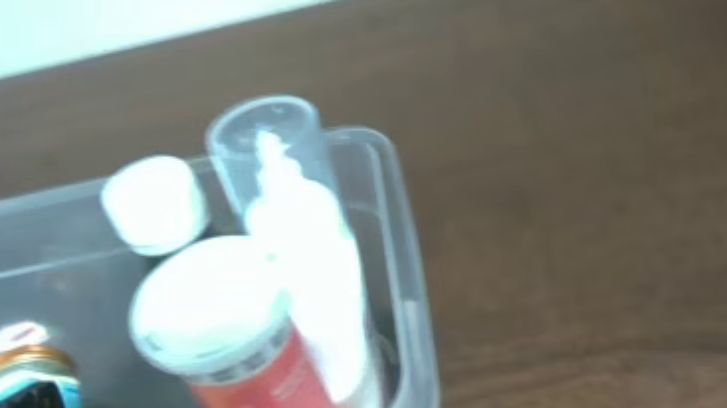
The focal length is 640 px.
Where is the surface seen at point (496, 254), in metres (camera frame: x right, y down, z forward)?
(0.065, 0.024, 0.313)

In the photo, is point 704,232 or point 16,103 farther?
point 16,103

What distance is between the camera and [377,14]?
0.530 meters

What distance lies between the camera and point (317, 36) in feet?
1.723

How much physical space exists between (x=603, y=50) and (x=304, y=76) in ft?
0.698

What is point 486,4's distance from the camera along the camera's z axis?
505 millimetres

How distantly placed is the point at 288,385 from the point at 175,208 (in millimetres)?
87

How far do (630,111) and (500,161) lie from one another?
0.084 m

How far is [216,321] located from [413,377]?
0.179 feet

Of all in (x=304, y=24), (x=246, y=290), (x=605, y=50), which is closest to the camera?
(x=246, y=290)

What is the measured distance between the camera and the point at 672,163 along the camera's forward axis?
1.089 ft

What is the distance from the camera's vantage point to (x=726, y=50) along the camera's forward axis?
393 millimetres

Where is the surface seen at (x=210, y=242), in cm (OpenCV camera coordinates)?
(-3.5, 0.9, 14.9)

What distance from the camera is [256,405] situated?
0.144 m

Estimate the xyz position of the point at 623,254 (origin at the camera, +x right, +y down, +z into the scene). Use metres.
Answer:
(0.120, 0.023, 0.296)

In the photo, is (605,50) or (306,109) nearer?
(306,109)

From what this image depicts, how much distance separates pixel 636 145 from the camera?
0.347 meters

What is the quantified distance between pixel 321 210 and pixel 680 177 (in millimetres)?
226

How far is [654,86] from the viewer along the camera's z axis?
38.2cm

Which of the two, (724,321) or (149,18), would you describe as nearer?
(724,321)

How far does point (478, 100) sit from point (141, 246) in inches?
10.20

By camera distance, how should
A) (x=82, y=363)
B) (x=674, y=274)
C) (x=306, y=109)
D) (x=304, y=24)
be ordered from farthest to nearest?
1. (x=304, y=24)
2. (x=82, y=363)
3. (x=674, y=274)
4. (x=306, y=109)

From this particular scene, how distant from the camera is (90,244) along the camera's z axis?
26.5 centimetres
